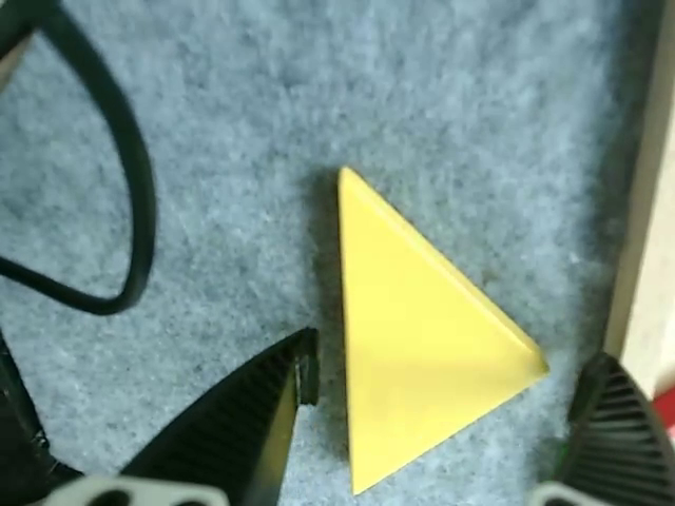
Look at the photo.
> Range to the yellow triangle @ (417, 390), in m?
0.115
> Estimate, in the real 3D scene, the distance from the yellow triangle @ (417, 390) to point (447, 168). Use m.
0.053
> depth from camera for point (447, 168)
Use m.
0.100
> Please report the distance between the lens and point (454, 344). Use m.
0.108
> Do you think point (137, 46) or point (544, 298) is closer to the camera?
point (137, 46)
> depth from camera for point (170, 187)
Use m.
0.106
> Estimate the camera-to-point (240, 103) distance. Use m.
0.097
